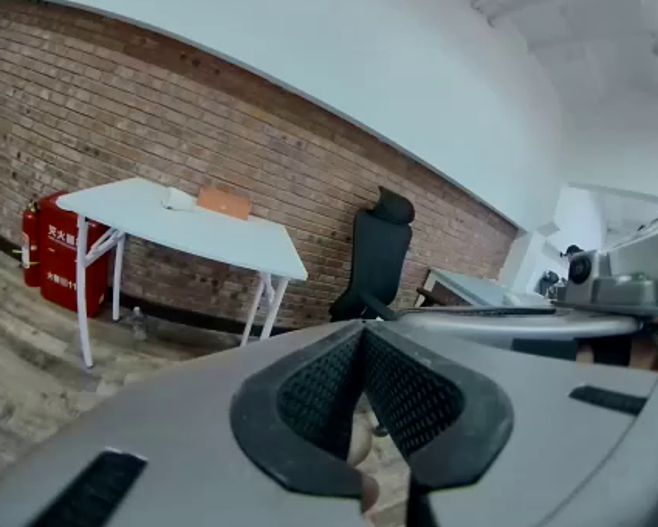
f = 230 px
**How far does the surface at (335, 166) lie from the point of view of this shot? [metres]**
1.195

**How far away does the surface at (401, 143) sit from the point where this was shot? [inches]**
43.9

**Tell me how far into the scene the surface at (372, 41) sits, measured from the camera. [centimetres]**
82.3

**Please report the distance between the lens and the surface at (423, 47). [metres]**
0.892

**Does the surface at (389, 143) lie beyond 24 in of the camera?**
yes

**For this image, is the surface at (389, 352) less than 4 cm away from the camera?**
no

